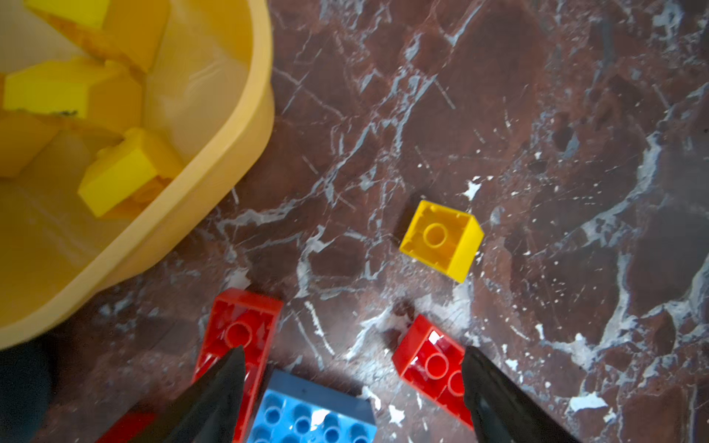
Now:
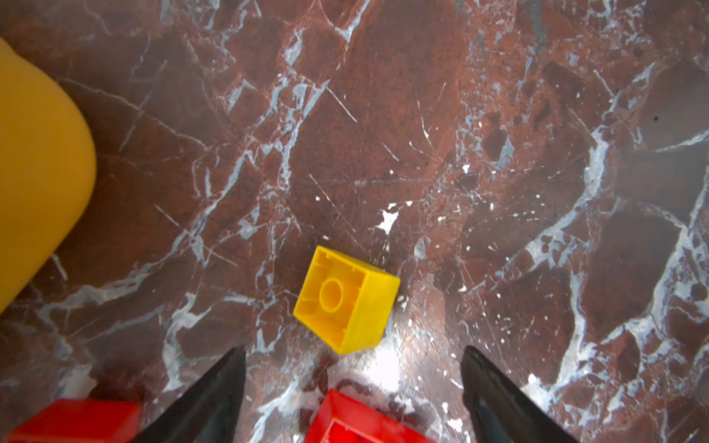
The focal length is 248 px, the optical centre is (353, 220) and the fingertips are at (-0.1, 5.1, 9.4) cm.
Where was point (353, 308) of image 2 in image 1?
[459, 242]
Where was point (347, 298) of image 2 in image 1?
[450, 237]
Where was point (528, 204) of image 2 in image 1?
[587, 191]
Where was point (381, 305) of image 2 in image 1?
[472, 248]
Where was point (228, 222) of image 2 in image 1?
[353, 176]
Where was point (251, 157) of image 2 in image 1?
[374, 128]
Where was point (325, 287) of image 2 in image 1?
[429, 229]
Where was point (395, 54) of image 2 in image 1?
[488, 59]
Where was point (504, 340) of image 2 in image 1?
[558, 301]
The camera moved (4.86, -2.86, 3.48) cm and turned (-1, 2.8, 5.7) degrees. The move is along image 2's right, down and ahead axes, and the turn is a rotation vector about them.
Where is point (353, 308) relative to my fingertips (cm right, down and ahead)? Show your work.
Match in image 1: (459, 242)
Lens distortion: small
With the camera's turn undone = (459, 242) rotated by (1, -2.8, -5.7) degrees = (446, 227)
Shift in x = 446 - 353 = 93 px
Pixels from centre = 446 - 353 = 93 px
Depth = (focal length · move right - pixels from centre · move ahead) / shift = (248 · 4.86 - 93 · 3.48) / 93 = (1205.28 - 323.64) / 93 = 881.64 / 93 = 9.5 cm
Right of the camera ≈ 0.0 cm
Down from the camera ≈ 3.2 cm
From the fingertips = (right, down, depth) - fingertips = (0.0, 3.2, 9.5) - (-0.1, 5.1, 9.4) = (0.1, -1.9, 0.1) cm
Between the fingers? maybe
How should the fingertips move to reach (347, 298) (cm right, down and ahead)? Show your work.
Match in image 1: (450, 237)
Lens distortion: small
With the camera's turn undone = (450, 237) rotated by (1, -2.8, -5.7) degrees = (437, 223)
Shift in x = 437 - 347 = 90 px
Pixels from centre = 437 - 353 = 84 px
Depth = (focal length · move right - pixels from centre · move ahead) / shift = (248 · 4.86 - 84 · 3.48) / 90 = (1205.28 - 292.32) / 90 = 912.96 / 90 = 10.1 cm
Right of the camera ≈ -0.2 cm
Down from the camera ≈ 3.0 cm
From the fingertips = (right, down, depth) - fingertips = (-0.2, 3.0, 10.1) - (-0.1, 5.1, 9.4) = (-0.1, -2.1, 0.7) cm
Between the fingers? no
